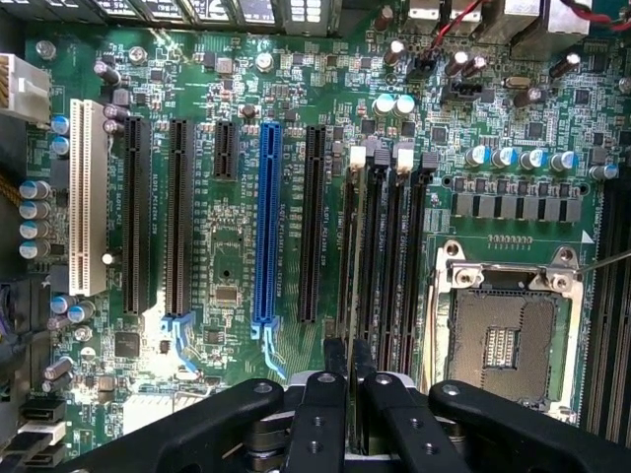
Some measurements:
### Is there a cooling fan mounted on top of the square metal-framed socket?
No, the square socket is uncovered.

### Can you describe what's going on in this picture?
A black robotic gripper reaches in from the bottom edge, over a green computer circuit board. The board is crowded with long slots, small round capacitors and a square metal-framed socket on the right. The gripper's jaws are close together around a thin, upright piece.

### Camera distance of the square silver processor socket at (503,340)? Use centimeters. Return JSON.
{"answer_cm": 18.8}

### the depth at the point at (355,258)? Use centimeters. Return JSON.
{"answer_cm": 16.9}

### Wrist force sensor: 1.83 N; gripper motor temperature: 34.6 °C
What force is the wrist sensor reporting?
The wrist force sensor reads 1.83 N.

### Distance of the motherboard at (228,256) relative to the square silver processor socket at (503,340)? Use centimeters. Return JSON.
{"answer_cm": 13.9}

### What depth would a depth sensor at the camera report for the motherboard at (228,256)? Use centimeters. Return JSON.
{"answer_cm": 18.4}

